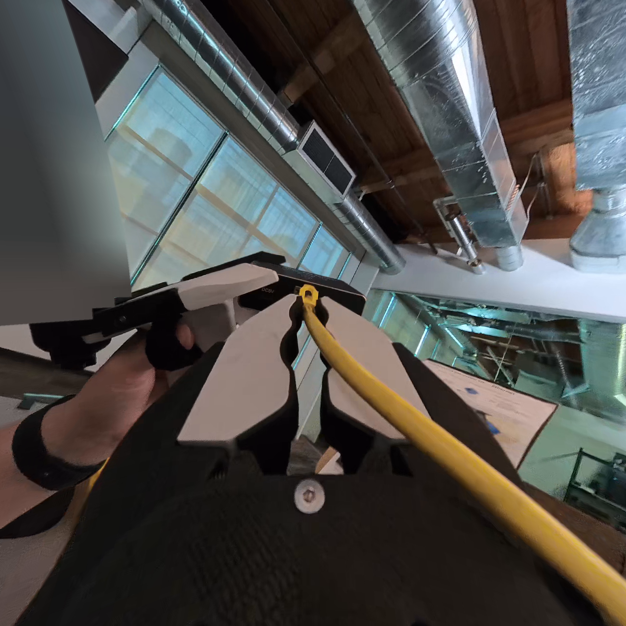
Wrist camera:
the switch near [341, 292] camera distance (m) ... 0.17
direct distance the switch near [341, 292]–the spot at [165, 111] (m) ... 3.32
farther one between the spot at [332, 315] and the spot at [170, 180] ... spot at [170, 180]
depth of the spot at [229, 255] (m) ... 3.07
